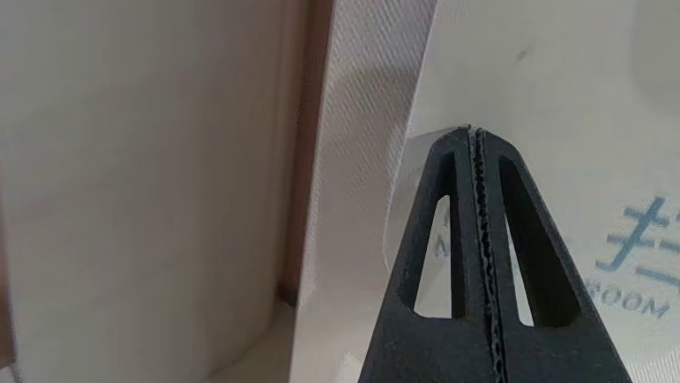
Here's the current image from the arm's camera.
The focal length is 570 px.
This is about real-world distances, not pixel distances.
Going straight from point <263, 318> to point <94, 65> covers 25 inches.
Of point <125, 210> and point <78, 96>, the one in front from the camera's view is point <78, 96>.
From the lens, point <68, 15> is about 22 inches away.
From where the picture was taken, point <263, 318> is about 43 inches away.
Of the two, point <4, 49> and point <248, 200>, the one nearest the camera is point <4, 49>.
